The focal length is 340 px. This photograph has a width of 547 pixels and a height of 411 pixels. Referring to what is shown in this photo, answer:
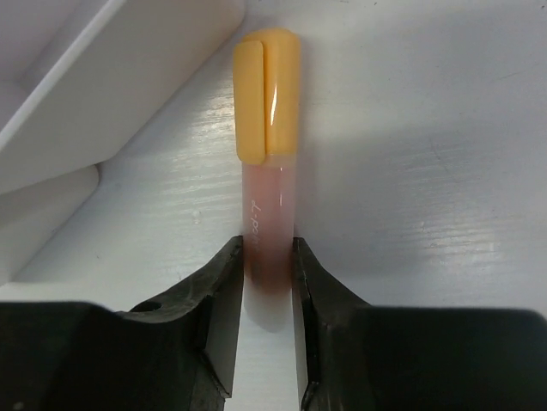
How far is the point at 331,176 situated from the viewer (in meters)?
0.139

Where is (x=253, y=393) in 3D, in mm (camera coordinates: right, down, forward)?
(-10, 99, 177)

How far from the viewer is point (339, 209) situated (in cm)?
14.2

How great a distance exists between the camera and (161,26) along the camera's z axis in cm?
8.2

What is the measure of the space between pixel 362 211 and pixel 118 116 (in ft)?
0.323

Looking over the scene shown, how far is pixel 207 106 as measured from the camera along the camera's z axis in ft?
0.446

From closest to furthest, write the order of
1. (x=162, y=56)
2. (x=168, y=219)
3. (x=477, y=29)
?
(x=162, y=56) → (x=477, y=29) → (x=168, y=219)

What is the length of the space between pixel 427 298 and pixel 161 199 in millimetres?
127

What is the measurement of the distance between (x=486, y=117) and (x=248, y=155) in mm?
91

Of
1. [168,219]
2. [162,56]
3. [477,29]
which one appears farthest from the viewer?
[168,219]

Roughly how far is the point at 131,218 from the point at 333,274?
95 millimetres

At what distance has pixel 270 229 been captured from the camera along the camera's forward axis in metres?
0.129

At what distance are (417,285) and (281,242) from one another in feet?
0.219

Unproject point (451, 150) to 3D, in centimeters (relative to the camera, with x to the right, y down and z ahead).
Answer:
(7.0, -2.1, 13.0)

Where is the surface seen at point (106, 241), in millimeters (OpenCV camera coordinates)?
(-78, 17, 160)

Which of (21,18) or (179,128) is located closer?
(21,18)

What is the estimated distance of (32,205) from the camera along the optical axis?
0.368 ft

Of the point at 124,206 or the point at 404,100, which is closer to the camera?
the point at 404,100

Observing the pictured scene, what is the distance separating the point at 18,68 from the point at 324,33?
0.374 feet

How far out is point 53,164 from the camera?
0.102m

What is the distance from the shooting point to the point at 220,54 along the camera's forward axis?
130 mm

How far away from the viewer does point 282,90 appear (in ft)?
0.366
